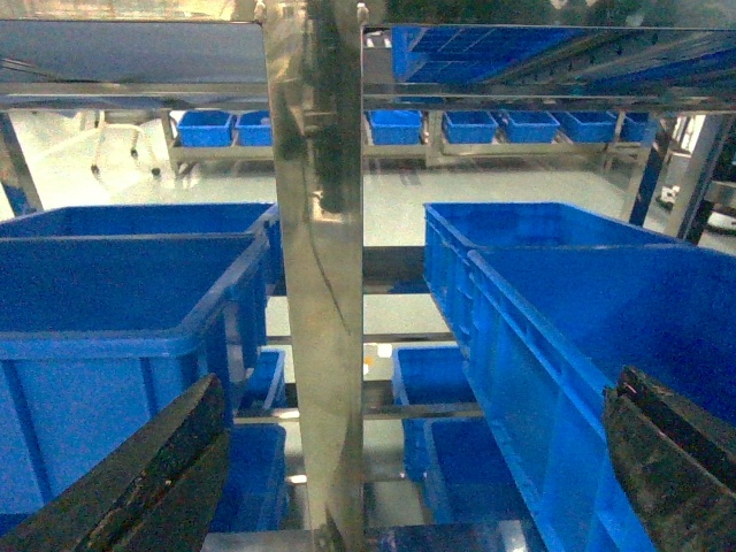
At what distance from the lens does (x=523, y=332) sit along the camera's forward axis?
41.7 cm

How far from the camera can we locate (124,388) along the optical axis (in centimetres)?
35.3

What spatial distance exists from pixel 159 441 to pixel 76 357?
0.313 metres

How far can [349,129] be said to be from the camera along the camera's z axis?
0.191m

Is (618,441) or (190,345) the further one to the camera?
(190,345)

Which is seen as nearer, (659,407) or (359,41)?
(659,407)

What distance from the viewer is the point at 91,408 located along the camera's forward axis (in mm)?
360

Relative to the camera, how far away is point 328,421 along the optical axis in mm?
269

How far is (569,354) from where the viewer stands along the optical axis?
0.323 m

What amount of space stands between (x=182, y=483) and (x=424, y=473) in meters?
0.932

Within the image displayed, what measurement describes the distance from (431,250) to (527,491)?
1.891ft

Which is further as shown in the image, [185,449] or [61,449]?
[61,449]

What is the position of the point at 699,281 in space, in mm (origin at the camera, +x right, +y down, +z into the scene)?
(434, -6, 625)

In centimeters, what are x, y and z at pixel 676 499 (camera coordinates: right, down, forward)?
(5.1, 3.6, 7.9)

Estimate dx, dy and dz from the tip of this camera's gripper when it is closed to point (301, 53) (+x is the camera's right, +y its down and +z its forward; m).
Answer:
(-0.038, -0.112, 0.079)

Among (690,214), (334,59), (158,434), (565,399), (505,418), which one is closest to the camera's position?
(158,434)

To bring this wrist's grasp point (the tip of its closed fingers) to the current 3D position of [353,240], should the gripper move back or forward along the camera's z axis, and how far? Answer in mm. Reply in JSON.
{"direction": "forward", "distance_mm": 115}

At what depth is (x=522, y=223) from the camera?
1.061 meters

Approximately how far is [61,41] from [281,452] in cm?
77.5

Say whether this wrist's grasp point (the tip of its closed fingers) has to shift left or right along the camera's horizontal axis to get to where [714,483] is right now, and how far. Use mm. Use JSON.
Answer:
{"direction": "right", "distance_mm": 43}

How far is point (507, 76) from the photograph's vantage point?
0.560 metres

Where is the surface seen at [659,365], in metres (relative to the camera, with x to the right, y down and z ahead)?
(0.392, 0.111, 0.646)

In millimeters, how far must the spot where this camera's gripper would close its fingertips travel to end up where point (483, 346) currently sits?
470

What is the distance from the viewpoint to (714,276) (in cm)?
60.4

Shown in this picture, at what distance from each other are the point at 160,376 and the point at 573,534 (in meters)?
0.329

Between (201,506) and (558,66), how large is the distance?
0.478 m

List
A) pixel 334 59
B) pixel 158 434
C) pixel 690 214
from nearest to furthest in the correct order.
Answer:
pixel 158 434, pixel 334 59, pixel 690 214
